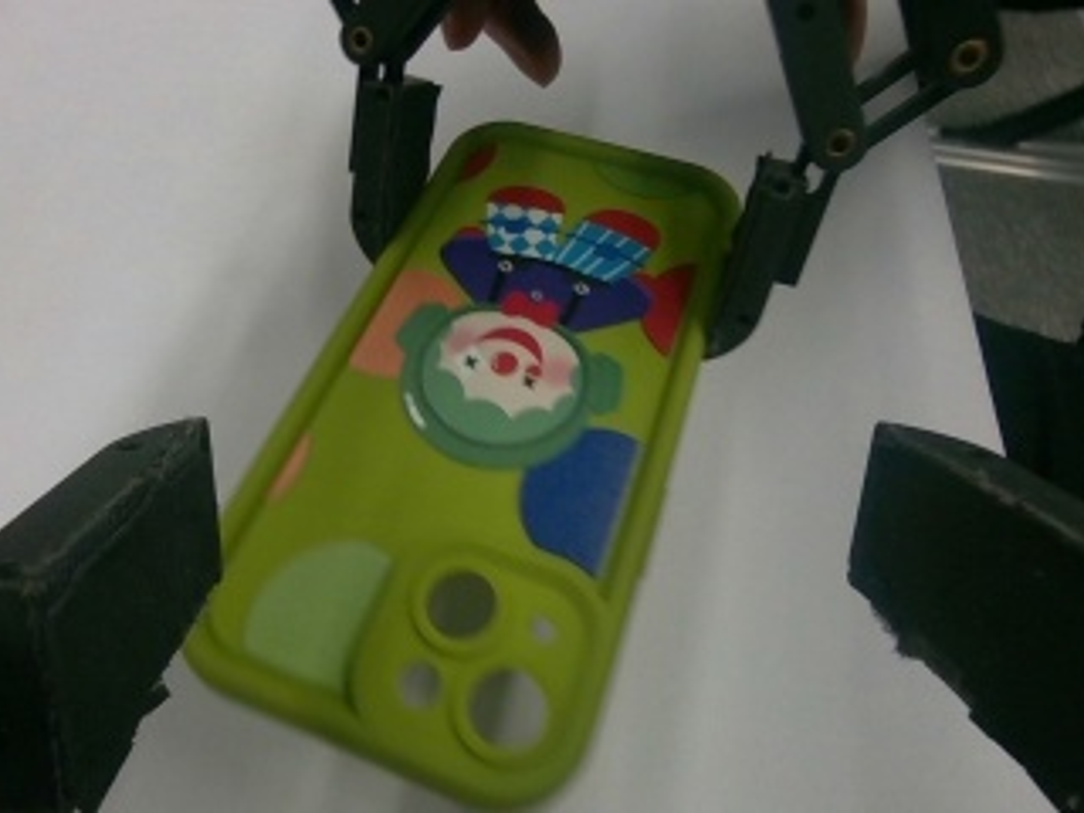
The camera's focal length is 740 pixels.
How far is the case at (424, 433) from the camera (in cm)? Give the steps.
True size ~ 6.9 cm
Opposite edges: (296, 393), (657, 508)
Size in the image = sqrt((657 - 296)**2 + (508 - 393)**2) = 379 px
Depth = focal length * true size / size in the image = 740 * 6.9 / 379 = 13.5 cm
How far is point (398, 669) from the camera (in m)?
0.115
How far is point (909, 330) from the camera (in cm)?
23.6
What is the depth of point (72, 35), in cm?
31.5
